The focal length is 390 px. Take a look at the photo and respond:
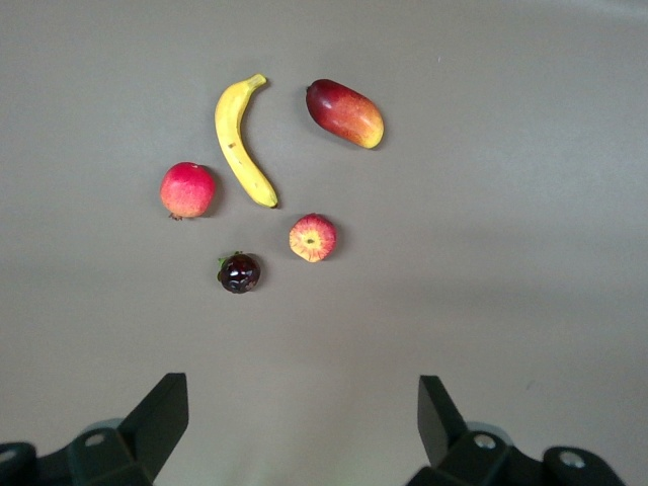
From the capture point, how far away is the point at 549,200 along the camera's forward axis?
58.3cm

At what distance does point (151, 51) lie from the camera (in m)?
0.577

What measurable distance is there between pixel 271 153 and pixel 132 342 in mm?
395

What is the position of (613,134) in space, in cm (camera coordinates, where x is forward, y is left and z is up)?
(56.4, -41.4, 16.4)

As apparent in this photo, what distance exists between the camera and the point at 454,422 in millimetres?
116

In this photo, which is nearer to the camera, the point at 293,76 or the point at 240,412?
the point at 293,76

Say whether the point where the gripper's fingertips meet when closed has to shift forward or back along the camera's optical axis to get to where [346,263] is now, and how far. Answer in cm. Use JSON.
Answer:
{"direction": "forward", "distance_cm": 45.2}

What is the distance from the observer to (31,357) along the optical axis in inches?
26.39

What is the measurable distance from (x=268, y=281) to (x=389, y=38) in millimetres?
404

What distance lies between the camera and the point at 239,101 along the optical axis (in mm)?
557

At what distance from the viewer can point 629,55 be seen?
21.49 inches

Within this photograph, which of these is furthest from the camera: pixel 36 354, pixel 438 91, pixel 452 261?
pixel 36 354

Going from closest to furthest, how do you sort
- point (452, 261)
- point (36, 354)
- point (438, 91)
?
point (438, 91)
point (452, 261)
point (36, 354)

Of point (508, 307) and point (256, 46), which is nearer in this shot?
point (256, 46)

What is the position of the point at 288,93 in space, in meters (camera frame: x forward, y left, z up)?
(0.579, 0.058, 0.227)

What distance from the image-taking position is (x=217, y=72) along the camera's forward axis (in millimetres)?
578

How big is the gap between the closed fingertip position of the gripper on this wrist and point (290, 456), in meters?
0.598

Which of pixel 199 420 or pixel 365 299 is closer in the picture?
pixel 365 299

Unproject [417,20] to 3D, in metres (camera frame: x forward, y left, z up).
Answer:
(0.551, -0.128, 0.321)

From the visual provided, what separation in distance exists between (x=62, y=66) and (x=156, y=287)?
363 mm

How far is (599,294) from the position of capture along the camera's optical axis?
0.601 meters

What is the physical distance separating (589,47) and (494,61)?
13.1 centimetres

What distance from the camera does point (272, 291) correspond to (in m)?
0.631

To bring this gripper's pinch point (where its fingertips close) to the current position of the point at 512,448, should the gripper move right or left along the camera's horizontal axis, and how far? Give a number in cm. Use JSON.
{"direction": "right", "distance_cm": 6.0}

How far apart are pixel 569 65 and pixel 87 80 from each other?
2.321 ft

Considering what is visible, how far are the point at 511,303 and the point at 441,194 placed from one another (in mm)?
204

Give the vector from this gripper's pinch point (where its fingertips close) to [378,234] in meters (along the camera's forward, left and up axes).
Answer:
(0.442, -0.089, 0.082)
